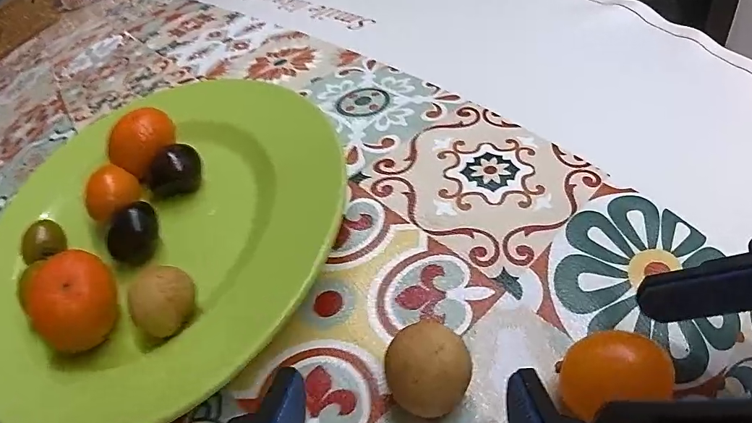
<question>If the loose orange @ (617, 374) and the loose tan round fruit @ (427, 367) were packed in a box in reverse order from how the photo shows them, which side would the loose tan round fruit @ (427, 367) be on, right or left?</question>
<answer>right</answer>
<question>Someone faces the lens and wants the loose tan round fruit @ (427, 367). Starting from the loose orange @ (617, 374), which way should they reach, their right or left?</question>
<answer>right</answer>
